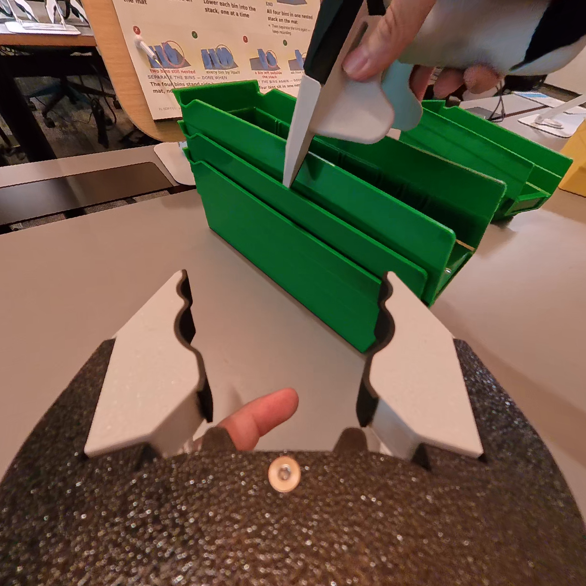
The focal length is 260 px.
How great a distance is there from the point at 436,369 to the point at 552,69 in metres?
0.179

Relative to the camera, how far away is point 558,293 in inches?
14.45

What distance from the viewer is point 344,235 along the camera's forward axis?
0.188 metres

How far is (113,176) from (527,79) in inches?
198.62

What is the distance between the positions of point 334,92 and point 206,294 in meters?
0.216

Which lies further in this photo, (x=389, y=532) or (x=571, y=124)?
(x=571, y=124)

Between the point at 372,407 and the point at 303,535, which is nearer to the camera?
the point at 303,535

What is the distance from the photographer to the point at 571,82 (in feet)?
14.829

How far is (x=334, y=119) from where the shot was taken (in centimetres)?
16.4

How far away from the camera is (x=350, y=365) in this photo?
255 millimetres

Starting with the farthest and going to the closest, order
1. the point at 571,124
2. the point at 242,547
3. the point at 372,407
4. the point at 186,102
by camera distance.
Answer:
the point at 571,124, the point at 186,102, the point at 372,407, the point at 242,547

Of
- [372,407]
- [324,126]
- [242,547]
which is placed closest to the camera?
[242,547]

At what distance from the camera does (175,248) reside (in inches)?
12.92

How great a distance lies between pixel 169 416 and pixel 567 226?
0.708 m

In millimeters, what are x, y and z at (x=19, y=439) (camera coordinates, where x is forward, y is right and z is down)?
(183, -198, 106)

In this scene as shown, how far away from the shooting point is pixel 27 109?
513mm

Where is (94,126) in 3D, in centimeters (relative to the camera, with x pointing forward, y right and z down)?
(209.1, -161.8, -135.7)

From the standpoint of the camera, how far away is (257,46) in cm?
35.1

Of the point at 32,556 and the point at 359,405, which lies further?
the point at 359,405

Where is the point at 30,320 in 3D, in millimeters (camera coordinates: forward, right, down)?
(241, -249, 26)

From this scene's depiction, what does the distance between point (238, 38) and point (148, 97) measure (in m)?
0.146

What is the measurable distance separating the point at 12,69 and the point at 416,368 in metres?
1.768

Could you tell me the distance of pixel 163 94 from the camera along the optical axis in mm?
302
